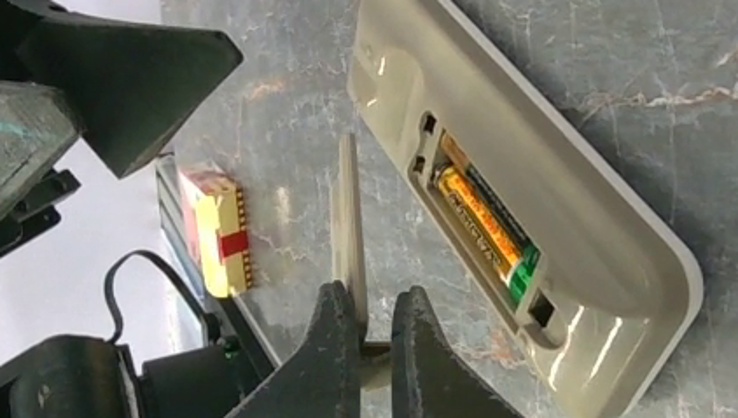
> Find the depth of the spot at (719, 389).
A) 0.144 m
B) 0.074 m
A
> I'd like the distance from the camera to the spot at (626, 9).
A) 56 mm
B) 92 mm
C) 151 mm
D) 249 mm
C
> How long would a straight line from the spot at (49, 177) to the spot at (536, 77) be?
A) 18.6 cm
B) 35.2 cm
A
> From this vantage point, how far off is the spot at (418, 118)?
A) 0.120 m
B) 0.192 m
B
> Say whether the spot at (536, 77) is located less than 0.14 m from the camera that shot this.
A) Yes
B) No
B
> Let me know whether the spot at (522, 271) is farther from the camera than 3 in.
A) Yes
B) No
A
